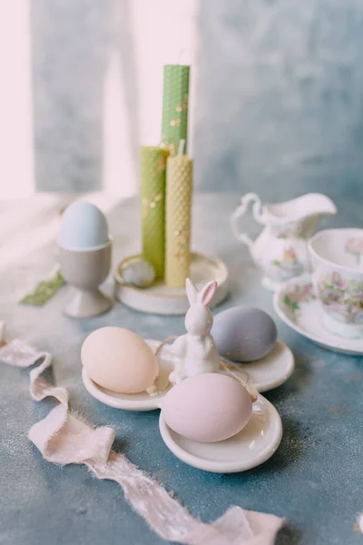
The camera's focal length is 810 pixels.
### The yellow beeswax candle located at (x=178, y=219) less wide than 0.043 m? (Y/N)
Y

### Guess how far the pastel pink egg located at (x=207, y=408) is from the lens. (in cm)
~52.2 cm

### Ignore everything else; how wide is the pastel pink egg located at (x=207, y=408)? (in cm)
~4.4 cm

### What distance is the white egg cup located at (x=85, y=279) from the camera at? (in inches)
~27.7 in

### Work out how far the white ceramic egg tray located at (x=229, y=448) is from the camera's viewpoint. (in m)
~0.534 m

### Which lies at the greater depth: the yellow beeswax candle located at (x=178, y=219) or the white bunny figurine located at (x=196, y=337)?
The yellow beeswax candle

